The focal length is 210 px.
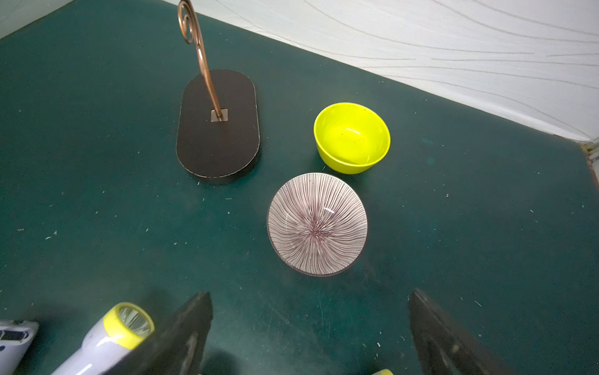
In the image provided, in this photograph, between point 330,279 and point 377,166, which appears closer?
point 330,279

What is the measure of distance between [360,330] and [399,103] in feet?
1.287

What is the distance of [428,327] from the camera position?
8.2cm

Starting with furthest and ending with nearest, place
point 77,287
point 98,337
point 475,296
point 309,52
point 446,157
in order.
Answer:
point 309,52 → point 446,157 → point 475,296 → point 77,287 → point 98,337

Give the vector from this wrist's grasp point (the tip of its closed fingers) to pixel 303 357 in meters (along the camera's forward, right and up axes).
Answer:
(0.133, -0.004, -0.126)

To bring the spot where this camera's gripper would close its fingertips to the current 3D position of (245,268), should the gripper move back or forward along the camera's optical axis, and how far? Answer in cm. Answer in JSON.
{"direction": "forward", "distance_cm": 16.8}

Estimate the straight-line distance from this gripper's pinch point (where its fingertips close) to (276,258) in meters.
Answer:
0.186

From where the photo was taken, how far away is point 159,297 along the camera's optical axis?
24.0cm

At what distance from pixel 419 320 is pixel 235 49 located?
1.770 feet

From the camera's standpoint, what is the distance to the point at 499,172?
0.382 m

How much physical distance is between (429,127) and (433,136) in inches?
0.82

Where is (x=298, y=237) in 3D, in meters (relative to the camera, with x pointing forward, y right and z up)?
(0.269, -0.011, -0.065)

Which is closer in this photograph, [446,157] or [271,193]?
[271,193]

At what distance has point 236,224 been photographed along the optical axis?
288mm

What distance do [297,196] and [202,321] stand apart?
19.2 centimetres

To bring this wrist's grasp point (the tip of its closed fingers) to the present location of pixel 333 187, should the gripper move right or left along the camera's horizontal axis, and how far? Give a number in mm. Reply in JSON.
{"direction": "right", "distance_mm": 35}

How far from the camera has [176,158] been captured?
32.6 centimetres

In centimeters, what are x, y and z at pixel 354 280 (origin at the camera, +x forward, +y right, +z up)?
(27.0, 6.1, -11.7)

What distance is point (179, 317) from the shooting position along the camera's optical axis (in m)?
0.075

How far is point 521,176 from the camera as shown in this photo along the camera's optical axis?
383mm

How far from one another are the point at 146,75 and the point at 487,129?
0.685 metres

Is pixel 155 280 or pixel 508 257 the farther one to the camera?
pixel 508 257

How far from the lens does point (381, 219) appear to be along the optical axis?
0.313 metres

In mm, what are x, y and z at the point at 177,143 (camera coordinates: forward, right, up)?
(316, -194, 54)

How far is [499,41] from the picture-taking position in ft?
1.242

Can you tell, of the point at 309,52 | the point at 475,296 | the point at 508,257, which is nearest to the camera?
the point at 475,296

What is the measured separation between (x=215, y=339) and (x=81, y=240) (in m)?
0.202
